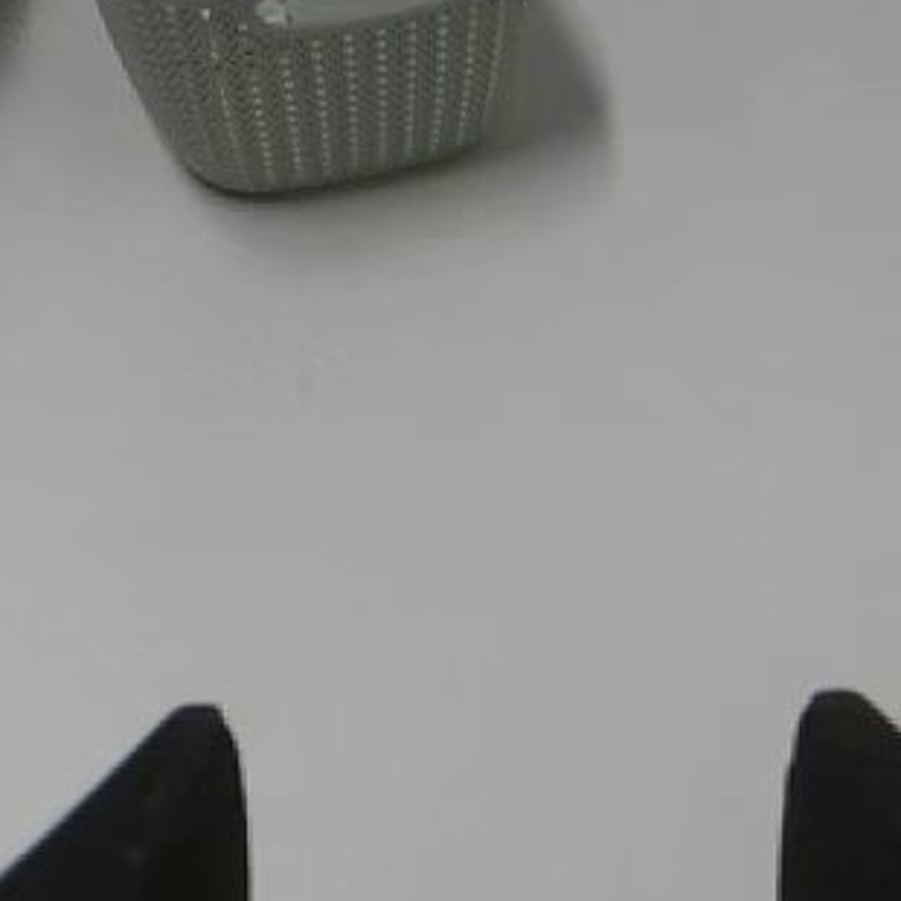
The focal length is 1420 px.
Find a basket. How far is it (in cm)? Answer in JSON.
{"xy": [353, 62], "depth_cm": 44.9}
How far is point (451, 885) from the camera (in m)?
0.35
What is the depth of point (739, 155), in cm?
51.7
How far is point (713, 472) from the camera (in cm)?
42.8
